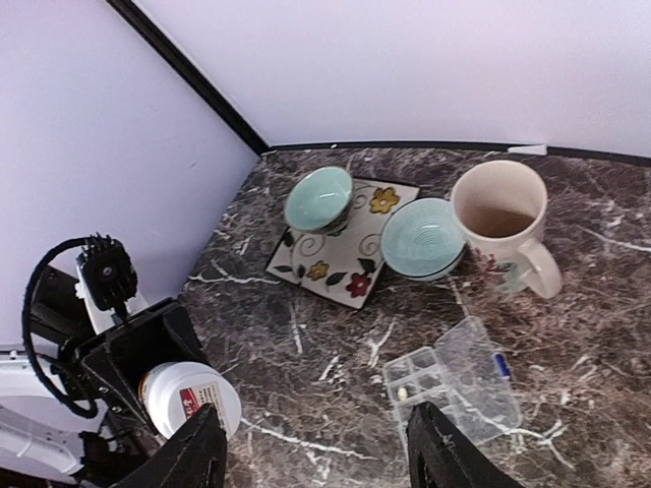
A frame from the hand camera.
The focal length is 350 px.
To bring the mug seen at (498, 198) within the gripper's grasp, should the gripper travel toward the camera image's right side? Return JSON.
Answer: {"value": "yes"}
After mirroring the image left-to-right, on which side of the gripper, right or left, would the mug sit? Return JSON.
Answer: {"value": "left"}
